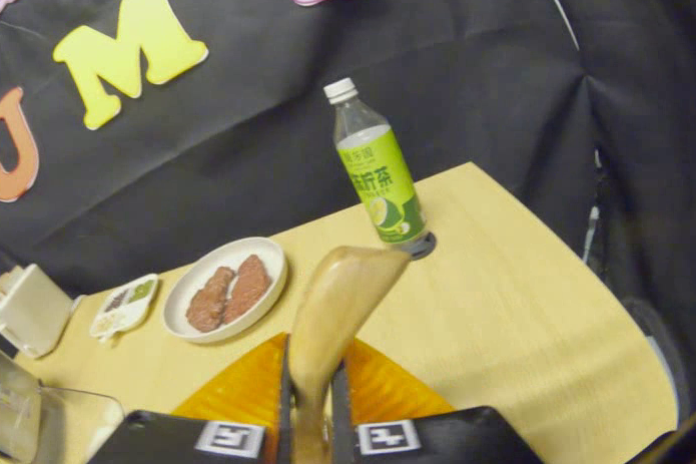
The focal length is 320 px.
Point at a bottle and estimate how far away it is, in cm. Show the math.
Location: (378, 173)
Opposite edges: (350, 181), (402, 156)
Apparent size = √((402 - 350)² + (181 - 156)²) = 58 px
Actual size ≈ 6.3 cm
Distance = focal length · actual size / apparent size = 320 · 6.3 / 58 = 34.8 cm
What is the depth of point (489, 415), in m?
0.059
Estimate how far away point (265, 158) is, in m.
0.663
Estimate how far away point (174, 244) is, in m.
0.751
